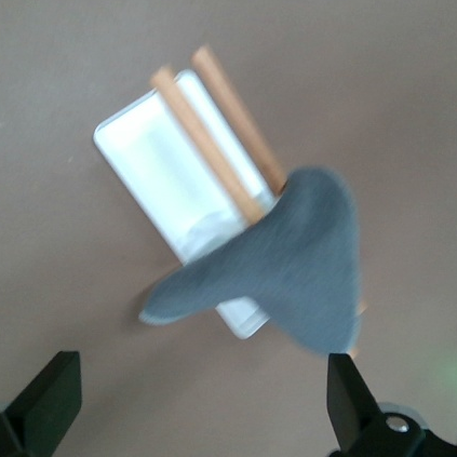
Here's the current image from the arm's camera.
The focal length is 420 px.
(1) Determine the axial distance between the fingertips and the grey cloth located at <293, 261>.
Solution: 10.3 cm in the pointing direction.
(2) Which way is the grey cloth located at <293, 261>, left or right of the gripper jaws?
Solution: right
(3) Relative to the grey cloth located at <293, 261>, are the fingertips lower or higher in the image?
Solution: In the image, the fingertips appear lower than the grey cloth located at <293, 261>.
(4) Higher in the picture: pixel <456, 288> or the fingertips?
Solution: Pixel <456, 288> is higher in the picture.
